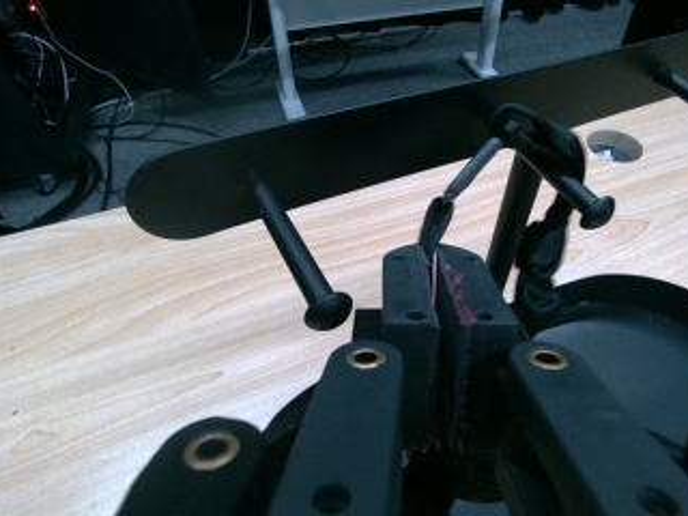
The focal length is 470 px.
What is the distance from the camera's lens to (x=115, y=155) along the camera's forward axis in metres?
1.49

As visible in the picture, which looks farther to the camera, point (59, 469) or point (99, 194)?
point (99, 194)

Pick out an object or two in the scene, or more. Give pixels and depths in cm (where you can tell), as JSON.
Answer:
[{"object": "black braided cord", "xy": [545, 231]}, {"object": "long bar", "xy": [357, 151], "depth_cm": 11.1}]

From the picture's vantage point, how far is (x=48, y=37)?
1466mm

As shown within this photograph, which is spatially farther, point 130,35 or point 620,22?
point 620,22

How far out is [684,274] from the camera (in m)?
0.31

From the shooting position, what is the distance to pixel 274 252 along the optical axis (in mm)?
346

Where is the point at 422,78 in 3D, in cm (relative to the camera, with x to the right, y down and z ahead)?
(29.2, -66.2, 170.1)

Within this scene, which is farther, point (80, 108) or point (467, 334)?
point (80, 108)

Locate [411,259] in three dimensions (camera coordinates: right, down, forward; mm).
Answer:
(16, 0, 105)

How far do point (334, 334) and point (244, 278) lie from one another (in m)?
0.08

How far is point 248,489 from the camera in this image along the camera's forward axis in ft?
0.17

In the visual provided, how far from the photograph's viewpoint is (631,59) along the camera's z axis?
12.9 centimetres

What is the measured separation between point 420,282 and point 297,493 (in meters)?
0.05

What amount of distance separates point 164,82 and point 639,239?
4.974 feet

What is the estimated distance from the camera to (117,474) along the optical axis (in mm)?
253

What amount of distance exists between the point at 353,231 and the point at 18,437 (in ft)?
0.78

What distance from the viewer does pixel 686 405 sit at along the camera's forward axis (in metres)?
0.25
